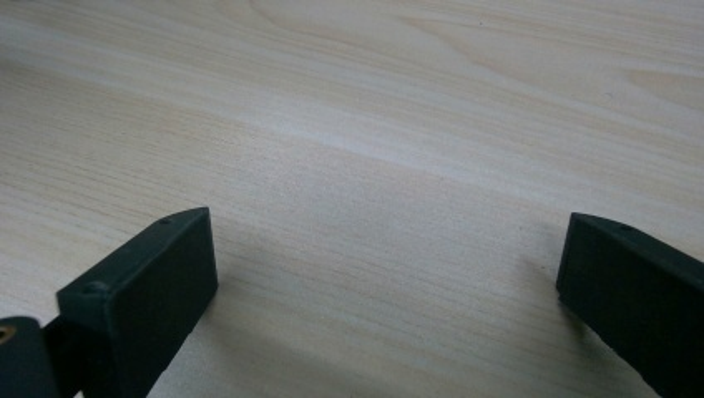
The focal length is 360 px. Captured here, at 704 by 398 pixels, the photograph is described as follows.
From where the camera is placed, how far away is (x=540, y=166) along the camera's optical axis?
79 millimetres

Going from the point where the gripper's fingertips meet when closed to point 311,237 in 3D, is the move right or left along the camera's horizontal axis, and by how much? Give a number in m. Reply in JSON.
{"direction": "left", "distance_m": 0.017}

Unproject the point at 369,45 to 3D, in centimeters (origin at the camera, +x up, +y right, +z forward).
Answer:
(4.1, 0.5, 9.7)

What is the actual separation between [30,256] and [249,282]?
0.043m

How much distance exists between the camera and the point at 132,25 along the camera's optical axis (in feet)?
0.331

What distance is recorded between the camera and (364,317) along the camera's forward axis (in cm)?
6.4

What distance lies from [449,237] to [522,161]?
0.085 feet

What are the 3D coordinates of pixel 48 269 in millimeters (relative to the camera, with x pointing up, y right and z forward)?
(-13, -57, 68)

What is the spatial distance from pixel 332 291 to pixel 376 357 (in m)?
0.013

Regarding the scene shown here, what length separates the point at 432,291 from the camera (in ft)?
0.216

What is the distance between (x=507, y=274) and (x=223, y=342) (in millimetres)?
52

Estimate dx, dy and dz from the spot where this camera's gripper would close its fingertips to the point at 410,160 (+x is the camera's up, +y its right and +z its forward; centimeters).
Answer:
(1.5, 0.4, -3.3)

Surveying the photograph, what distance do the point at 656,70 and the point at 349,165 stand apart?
8.5 cm

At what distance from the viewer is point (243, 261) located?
6.8 cm

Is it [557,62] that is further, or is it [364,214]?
[557,62]

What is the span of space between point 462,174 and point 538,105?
2.9 centimetres

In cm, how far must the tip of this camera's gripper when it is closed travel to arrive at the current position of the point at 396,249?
4.3

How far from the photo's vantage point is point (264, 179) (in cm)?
7.7

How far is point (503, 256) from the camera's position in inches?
2.72

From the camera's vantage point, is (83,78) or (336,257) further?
(83,78)

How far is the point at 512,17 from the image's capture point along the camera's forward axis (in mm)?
103

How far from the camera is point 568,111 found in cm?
8.6

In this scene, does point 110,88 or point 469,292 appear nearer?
point 469,292

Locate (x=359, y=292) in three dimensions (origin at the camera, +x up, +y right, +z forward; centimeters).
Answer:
(-1.7, 0.1, 6.6)

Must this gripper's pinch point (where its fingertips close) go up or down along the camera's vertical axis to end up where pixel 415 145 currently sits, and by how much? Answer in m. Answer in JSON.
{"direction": "up", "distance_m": 0.019}
